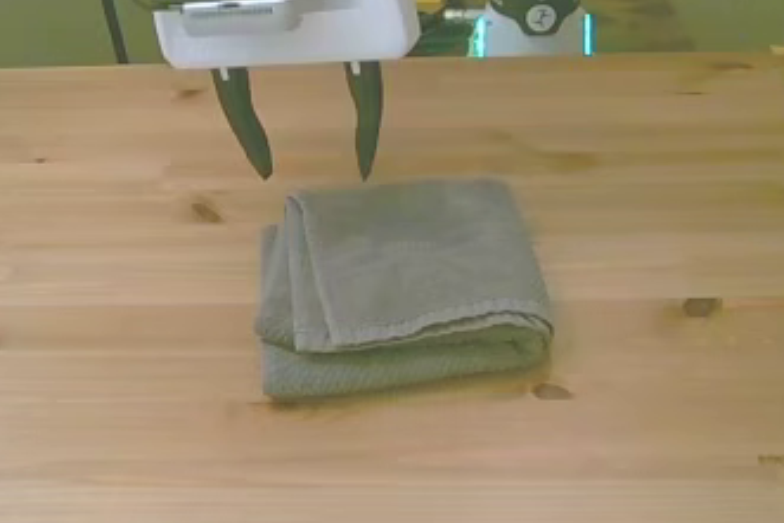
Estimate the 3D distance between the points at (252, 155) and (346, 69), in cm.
11.7
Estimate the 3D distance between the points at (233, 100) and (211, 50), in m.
0.044
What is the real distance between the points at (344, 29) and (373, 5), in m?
0.029
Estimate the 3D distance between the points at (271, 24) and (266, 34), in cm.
0.9
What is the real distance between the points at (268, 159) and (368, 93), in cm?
11.3
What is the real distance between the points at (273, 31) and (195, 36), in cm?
6.6
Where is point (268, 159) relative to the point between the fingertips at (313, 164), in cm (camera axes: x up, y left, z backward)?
0.3, 3.8, -1.4
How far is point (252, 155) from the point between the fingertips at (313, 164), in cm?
4.9
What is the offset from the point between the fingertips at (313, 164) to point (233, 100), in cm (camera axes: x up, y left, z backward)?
5.0, 6.1, 1.6
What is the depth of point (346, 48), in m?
0.667
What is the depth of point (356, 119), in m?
0.698
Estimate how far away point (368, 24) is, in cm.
65.4
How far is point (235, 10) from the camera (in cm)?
68.5
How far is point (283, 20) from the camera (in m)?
0.673
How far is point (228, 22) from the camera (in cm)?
68.8
